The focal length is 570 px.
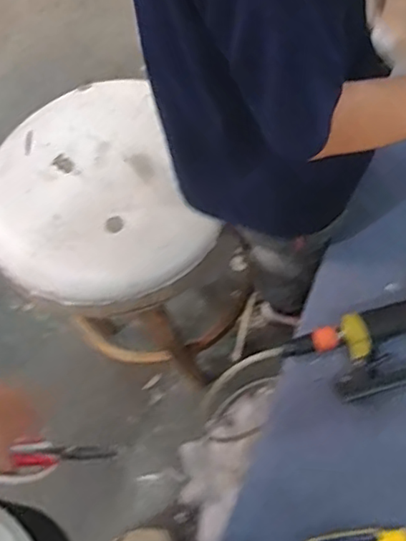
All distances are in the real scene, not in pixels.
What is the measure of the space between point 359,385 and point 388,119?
36.8cm

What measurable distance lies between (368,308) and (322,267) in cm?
9.2

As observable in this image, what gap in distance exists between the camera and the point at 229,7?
37.7 cm

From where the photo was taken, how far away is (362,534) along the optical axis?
663 mm

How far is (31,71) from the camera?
221.5 cm

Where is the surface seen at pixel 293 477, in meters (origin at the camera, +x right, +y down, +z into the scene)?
(0.114, 0.242, 0.723)

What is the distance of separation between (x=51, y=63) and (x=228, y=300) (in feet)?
4.000

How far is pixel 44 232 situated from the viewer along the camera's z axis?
1017 millimetres

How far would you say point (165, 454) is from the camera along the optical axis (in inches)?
64.03

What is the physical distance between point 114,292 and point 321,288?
1.134 ft

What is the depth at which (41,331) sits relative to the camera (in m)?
1.815

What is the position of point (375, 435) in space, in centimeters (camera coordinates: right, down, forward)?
(21.8, 20.1, 71.9)

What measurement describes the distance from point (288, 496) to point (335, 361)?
166mm

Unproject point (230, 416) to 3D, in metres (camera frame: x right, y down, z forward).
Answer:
(0.068, 0.285, 1.224)

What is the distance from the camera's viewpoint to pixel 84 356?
1.755 meters

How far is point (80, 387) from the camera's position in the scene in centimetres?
171.3

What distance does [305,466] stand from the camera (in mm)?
725

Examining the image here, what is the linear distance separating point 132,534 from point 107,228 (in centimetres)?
82.8

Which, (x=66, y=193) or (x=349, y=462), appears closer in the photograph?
(x=349, y=462)
